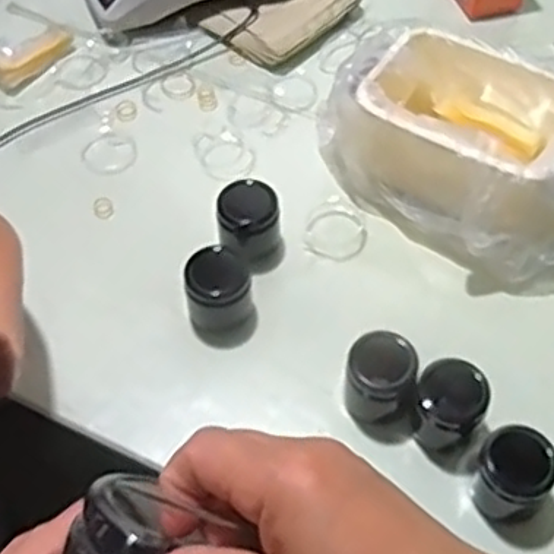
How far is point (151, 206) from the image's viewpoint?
38.44 inches

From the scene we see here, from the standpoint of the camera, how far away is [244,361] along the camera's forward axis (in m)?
0.87

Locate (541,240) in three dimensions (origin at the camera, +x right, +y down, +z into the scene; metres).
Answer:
(0.283, -0.039, 0.881)

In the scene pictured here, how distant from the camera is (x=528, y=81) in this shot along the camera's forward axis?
3.072 ft

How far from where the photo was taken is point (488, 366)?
875 millimetres

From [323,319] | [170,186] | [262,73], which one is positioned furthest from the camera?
[262,73]

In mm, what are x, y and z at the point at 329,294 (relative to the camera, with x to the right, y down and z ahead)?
(57, 19, 910)

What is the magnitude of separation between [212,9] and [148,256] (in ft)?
1.30

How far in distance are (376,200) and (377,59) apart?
16.1 centimetres

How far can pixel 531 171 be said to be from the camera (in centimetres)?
81.9

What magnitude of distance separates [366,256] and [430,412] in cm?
20.9

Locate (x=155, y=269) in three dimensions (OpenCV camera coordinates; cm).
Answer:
(-13.3, -0.9, 92.5)

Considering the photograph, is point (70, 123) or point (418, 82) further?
point (70, 123)

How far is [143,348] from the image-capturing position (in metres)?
0.89

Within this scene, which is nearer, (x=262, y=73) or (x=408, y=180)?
(x=408, y=180)

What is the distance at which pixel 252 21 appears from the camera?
1.14m

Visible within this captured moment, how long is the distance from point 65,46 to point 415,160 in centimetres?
52.5

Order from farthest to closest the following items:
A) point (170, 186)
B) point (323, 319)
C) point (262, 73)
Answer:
point (262, 73) > point (170, 186) > point (323, 319)

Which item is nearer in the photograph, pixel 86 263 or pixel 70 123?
pixel 86 263

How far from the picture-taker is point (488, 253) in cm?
85.4

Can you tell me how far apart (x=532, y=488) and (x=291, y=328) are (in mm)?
291

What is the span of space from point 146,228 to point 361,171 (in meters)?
0.26

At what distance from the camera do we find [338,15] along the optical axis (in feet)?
3.73
